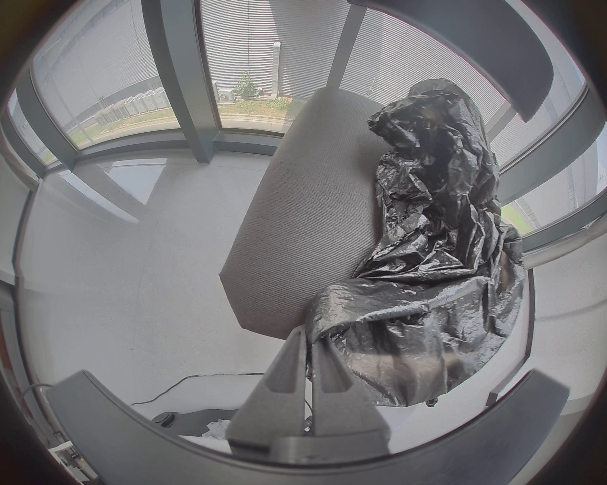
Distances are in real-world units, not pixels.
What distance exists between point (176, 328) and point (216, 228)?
38.0 cm

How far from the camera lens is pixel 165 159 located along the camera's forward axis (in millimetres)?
589

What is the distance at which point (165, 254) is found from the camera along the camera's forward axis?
1.600ft

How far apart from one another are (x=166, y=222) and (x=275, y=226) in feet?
2.127

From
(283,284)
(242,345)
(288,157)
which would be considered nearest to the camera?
(283,284)

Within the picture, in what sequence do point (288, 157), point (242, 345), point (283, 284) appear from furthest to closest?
point (242, 345), point (288, 157), point (283, 284)

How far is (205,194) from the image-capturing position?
0.576 meters

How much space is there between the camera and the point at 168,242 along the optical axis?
0.501 m

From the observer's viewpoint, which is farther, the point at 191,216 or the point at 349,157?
the point at 191,216

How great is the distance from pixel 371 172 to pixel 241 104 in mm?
667

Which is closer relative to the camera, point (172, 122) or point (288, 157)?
point (288, 157)

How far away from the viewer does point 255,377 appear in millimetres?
433

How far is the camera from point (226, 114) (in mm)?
539

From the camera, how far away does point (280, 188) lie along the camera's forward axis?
130 millimetres

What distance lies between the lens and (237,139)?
0.607 meters

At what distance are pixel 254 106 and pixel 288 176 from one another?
2.103ft

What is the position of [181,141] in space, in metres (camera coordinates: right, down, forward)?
(-0.566, -0.473, 0.576)

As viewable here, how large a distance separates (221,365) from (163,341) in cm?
22.4

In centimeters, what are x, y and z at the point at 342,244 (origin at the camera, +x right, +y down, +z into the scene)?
(3.0, 0.1, 12.1)

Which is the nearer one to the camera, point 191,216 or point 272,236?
point 272,236

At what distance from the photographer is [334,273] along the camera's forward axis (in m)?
0.115

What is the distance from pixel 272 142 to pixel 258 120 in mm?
119

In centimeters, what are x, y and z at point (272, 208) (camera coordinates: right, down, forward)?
(-2.4, -2.7, 12.4)
